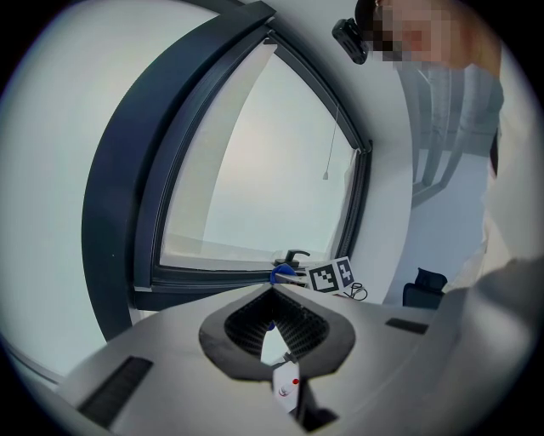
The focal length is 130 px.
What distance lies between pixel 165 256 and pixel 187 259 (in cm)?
5.0

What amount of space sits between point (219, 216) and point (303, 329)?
0.946ft

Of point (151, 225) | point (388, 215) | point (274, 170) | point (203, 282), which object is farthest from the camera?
point (388, 215)

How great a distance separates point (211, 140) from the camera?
0.827 feet

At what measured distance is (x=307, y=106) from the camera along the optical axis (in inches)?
15.56

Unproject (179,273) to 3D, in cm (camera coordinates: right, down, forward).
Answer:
(-18.1, 10.8, 21.2)

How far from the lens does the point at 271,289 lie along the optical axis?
0.10 meters

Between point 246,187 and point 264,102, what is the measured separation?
268mm

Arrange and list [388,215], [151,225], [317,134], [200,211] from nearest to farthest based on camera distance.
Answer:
[151,225], [200,211], [317,134], [388,215]

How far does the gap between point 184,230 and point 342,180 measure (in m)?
0.73

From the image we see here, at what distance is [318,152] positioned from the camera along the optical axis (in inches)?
18.58

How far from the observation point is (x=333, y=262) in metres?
0.23

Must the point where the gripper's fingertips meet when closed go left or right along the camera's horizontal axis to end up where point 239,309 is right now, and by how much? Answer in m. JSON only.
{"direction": "left", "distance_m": 0.027}

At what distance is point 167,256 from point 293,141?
48.5cm

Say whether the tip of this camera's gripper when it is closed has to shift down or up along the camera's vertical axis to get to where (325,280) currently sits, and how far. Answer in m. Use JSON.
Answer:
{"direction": "down", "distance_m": 0.066}

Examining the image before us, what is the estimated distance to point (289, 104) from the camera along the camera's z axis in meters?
0.35

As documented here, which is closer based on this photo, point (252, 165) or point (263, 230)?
point (252, 165)

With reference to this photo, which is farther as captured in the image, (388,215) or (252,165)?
(388,215)

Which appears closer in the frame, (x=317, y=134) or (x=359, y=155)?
(x=317, y=134)

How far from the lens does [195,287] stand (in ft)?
0.72

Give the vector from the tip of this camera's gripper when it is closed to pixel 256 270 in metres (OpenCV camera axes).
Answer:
(-0.048, 0.088, 0.229)

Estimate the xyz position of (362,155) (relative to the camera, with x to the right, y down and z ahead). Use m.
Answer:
(0.570, -0.399, 0.649)

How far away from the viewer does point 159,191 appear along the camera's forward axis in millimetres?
155

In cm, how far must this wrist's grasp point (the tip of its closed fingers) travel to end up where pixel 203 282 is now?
21.4

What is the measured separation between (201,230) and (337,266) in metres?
0.30

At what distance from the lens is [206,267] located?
260mm

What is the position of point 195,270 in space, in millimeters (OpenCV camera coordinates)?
(-158, 107, 237)
